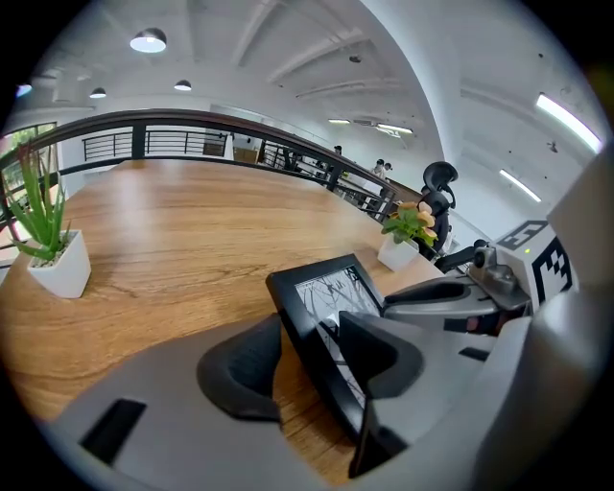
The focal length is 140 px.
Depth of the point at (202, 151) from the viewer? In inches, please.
Approximately 145.3 inches.

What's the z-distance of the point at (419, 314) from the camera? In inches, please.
Approximately 4.1 inches.

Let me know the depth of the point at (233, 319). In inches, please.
Approximately 4.2 inches.

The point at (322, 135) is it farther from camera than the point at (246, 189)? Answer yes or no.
Yes.

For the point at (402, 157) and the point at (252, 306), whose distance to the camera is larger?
The point at (402, 157).

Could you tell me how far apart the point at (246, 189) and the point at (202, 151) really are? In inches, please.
Approximately 217.5 inches.

